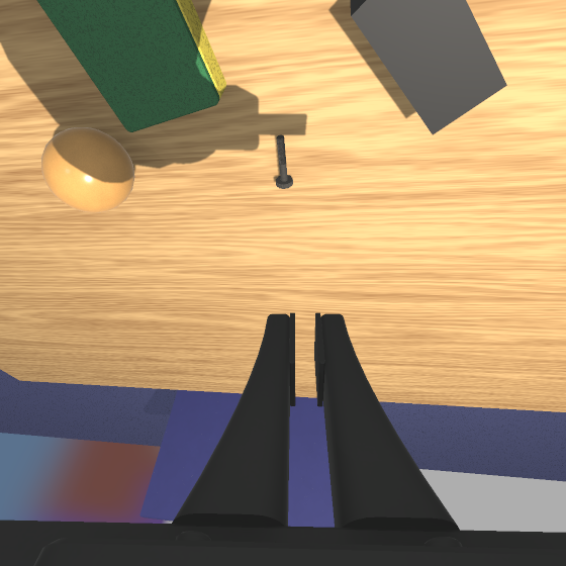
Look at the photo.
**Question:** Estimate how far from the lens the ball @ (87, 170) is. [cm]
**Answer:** 24.4 cm.

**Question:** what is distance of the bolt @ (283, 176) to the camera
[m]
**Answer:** 0.282 m.

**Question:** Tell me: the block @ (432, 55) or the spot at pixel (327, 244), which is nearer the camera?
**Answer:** The block @ (432, 55).

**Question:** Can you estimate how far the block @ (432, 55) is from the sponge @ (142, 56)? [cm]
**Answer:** 16.5 cm.

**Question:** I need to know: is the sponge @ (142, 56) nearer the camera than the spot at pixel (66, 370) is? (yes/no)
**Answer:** Yes.

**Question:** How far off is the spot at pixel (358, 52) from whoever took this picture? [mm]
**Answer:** 218 mm.

